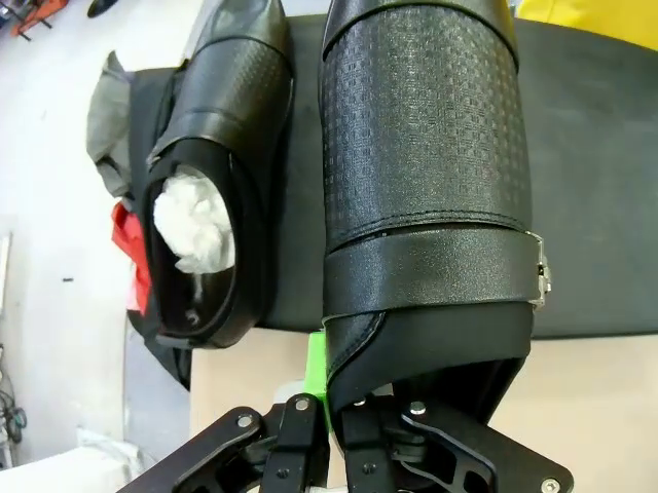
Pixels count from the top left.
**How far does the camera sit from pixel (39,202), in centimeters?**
164.2 centimeters

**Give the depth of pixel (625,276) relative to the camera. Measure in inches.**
9.2 inches

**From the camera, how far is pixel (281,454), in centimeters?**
8.3 centimeters

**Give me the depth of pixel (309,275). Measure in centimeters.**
27.7 centimeters

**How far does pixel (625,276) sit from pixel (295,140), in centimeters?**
28.4 centimeters

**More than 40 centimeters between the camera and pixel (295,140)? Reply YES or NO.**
NO

